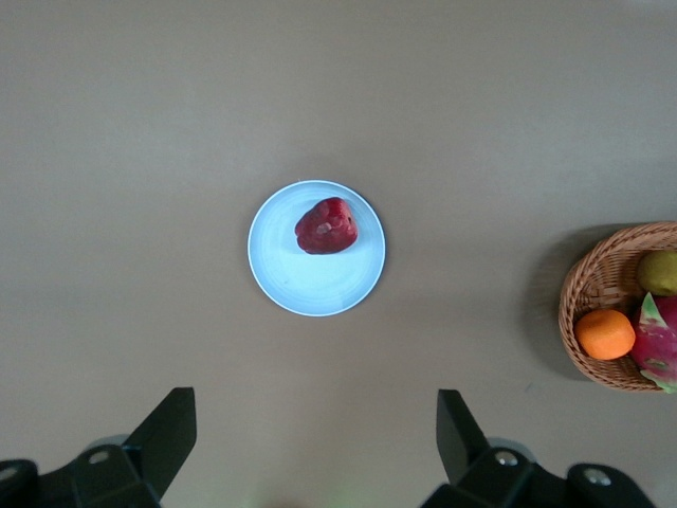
If you kept only the pixel columns with index above width / 2, would the orange @ [605, 332] still be visible? Yes
Hit the orange @ [605, 332] from its left side, as seen in the image: would it move toward the picture's middle? No
